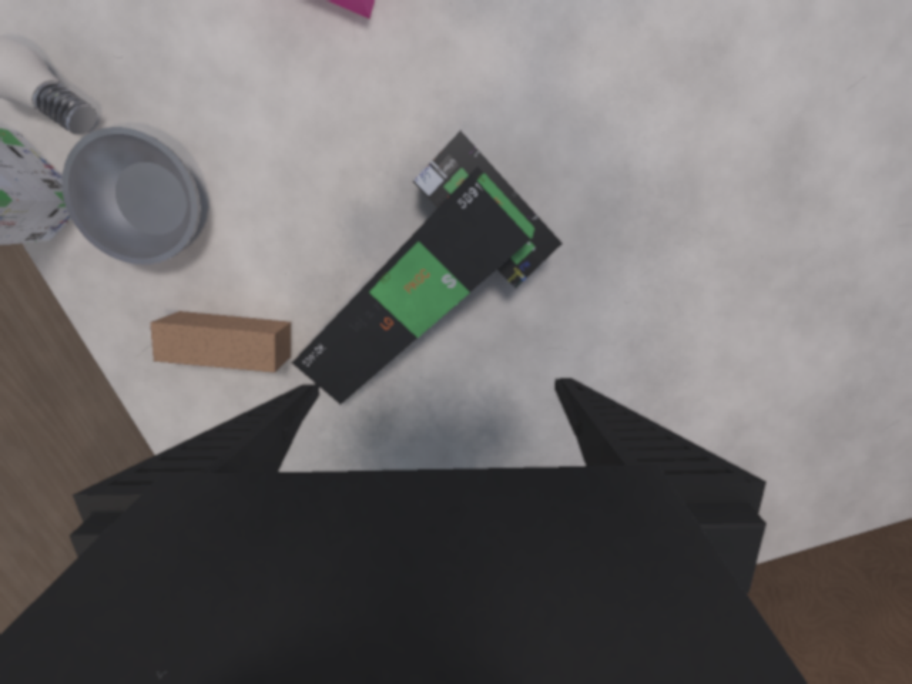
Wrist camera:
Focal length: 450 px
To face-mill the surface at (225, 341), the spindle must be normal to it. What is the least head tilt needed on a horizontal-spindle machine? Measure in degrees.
90 degrees

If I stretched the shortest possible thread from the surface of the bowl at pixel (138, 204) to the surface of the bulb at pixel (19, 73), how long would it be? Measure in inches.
0.4 inches

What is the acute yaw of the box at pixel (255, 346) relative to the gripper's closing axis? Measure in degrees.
8 degrees

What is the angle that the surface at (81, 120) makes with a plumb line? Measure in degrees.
0 degrees

